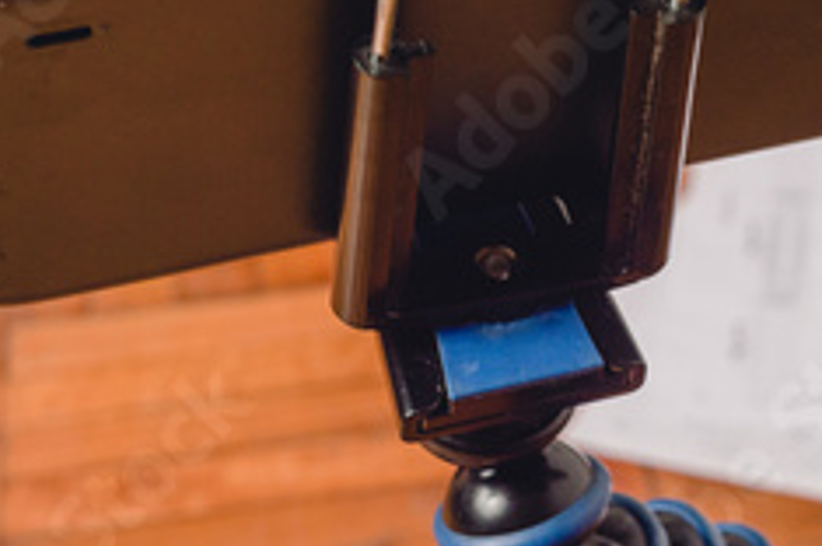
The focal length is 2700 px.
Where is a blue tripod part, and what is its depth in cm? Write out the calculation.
Location: (515, 351)
Opposite edges: (442, 365), (592, 341)
Apparent size = sqrt((592 - 442)^2 + (365 - 341)^2) = 152 px
Physical size: about 2.0 cm
Depth = focal length * physical size / apparent size = 2700 * 2.0 / 152 = 35.5 cm
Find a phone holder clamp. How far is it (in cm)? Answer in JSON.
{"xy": [501, 281], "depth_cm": 36.0}
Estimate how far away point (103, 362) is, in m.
0.482
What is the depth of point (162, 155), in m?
0.344
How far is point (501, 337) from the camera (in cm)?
35.9
